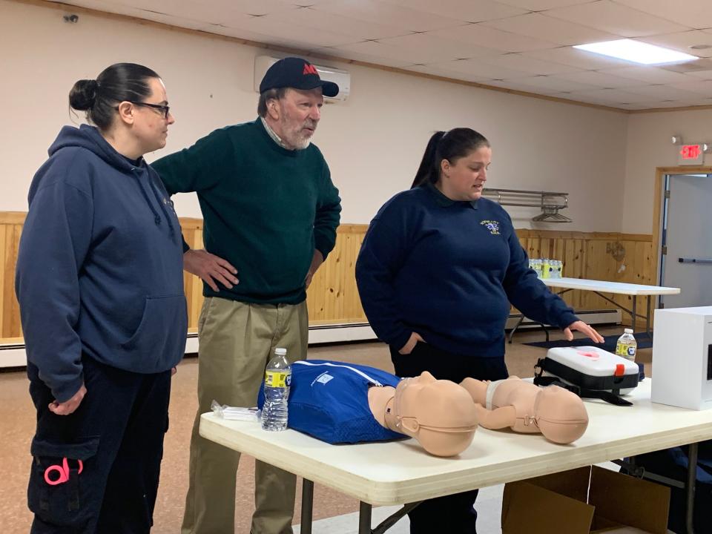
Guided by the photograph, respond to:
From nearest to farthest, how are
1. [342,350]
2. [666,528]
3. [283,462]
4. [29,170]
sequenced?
[283,462] → [666,528] → [29,170] → [342,350]

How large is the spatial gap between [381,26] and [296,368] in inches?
187

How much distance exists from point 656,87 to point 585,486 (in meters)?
7.02

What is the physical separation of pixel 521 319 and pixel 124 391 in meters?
7.20

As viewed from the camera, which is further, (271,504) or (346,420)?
(271,504)

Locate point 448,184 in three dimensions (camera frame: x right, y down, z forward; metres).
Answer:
(0.31, -0.27, 2.88)

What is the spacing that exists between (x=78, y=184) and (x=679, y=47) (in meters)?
6.01

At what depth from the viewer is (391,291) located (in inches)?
114

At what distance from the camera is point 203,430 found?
2.11 metres

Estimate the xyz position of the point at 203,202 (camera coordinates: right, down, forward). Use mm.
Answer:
(-502, -211, 2859)

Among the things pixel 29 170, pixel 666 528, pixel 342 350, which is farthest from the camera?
pixel 342 350

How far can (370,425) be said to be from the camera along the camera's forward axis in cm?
192

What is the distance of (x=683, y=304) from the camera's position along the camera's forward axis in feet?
34.3

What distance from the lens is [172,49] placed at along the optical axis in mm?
6711

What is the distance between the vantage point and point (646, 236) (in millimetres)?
10594

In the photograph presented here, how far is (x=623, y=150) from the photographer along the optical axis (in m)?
10.8

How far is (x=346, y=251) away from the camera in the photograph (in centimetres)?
811

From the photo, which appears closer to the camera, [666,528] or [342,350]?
[666,528]

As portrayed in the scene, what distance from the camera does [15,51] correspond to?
597 cm

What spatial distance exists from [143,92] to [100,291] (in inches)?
20.4

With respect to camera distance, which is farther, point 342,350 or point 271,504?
point 342,350

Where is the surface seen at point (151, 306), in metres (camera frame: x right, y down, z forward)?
(-0.50, 0.10, 2.13)

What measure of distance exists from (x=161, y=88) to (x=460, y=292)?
1131 mm
